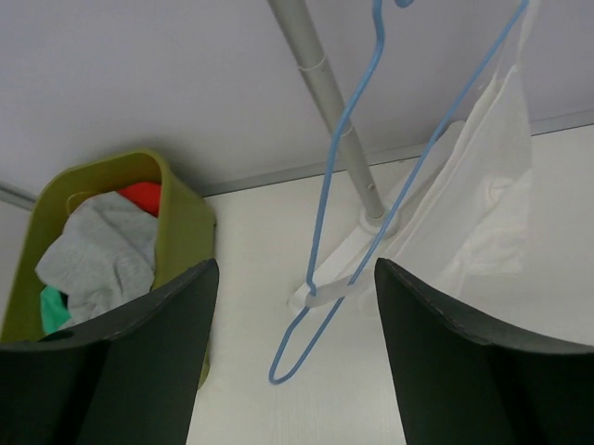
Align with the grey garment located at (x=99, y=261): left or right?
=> From what I can see, left.
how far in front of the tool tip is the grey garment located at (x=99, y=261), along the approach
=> About 16.1 cm, forward only.
